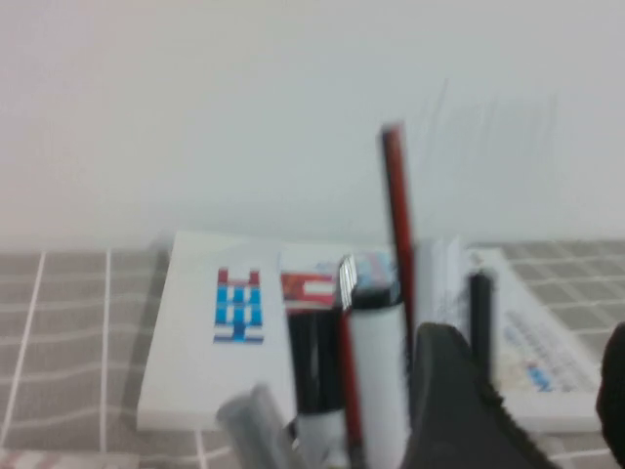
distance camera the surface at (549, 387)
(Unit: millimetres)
About 394 mm
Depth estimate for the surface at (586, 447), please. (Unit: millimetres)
About 350 mm
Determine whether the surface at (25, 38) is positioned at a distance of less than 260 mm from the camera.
No
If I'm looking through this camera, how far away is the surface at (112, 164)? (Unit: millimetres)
About 461 mm
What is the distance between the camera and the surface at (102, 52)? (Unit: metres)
About 0.414 m
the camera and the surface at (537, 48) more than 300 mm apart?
Yes
